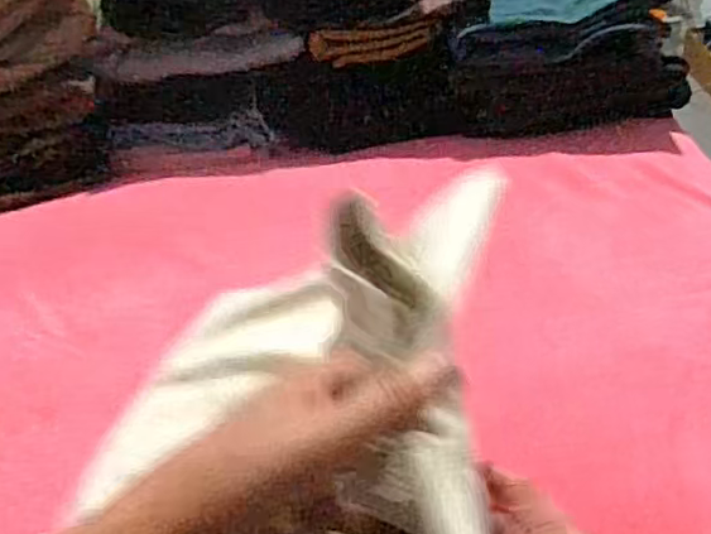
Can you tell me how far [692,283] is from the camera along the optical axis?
0.644 metres

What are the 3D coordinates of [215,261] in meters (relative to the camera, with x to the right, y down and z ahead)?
(-0.137, -0.007, 0.798)

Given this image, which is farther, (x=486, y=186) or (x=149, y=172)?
(x=149, y=172)

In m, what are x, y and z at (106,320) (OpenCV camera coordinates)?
(-0.223, 0.046, 0.742)

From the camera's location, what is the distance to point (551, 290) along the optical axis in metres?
0.650

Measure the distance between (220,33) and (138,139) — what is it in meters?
0.156

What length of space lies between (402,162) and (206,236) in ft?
0.724

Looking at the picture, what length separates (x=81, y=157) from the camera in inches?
35.71

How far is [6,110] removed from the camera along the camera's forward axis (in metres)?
0.871

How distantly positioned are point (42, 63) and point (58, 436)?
16.48 inches

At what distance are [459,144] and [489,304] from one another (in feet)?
0.879

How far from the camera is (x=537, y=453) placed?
1.778 ft

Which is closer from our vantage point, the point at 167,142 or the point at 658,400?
the point at 658,400

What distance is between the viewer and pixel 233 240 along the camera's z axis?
2.685ft

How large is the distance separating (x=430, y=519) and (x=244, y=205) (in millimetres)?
602

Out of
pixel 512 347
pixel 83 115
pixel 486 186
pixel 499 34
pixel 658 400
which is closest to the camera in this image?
pixel 486 186

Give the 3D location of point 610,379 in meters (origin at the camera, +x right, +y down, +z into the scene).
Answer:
(0.194, 0.085, 0.575)

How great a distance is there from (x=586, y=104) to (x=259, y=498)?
2.122 ft

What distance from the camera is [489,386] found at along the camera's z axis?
0.588 m

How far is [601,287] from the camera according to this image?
25.57 inches

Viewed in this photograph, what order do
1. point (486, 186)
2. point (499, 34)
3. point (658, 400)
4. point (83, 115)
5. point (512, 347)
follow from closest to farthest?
point (486, 186)
point (658, 400)
point (512, 347)
point (499, 34)
point (83, 115)

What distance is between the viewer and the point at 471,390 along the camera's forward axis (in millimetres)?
587

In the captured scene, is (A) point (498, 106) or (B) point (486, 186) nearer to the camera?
(B) point (486, 186)
